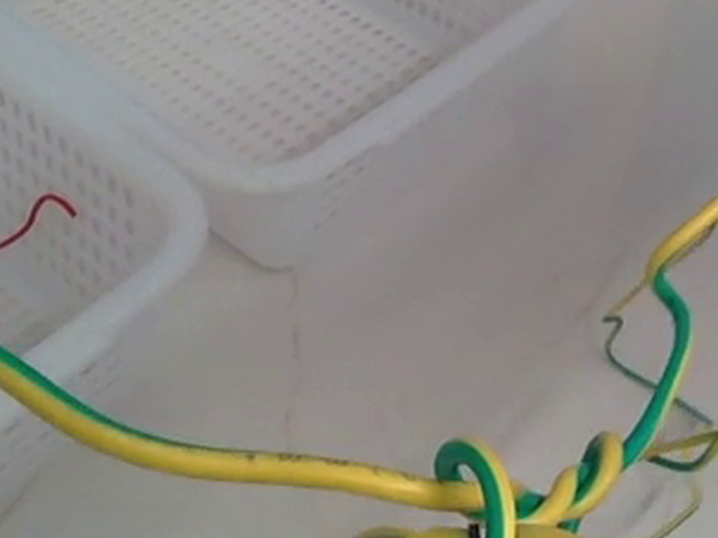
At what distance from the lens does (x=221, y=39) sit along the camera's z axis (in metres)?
0.568

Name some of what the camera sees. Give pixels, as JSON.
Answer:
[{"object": "yellow-green cables", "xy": [671, 356]}]

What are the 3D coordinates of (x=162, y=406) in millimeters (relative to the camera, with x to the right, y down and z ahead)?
(-82, 58, 412)

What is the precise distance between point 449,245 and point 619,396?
0.115 meters

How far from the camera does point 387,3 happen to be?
1.893 feet

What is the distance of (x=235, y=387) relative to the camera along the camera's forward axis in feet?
1.371

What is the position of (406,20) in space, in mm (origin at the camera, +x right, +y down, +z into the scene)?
(30, -153, 570)

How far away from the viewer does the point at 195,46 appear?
562mm

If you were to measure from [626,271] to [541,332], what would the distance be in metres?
0.062

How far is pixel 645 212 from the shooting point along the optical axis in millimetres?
482

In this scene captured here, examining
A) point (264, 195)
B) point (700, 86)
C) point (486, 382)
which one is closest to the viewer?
point (264, 195)

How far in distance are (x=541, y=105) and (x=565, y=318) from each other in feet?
0.510

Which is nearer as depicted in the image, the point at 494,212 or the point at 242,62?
the point at 494,212

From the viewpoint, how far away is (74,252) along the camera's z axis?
0.413m

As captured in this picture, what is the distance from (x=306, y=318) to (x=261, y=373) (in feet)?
0.114

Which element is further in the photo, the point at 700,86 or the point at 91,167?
the point at 700,86

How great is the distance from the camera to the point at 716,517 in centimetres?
37.3

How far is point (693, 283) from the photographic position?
0.452m
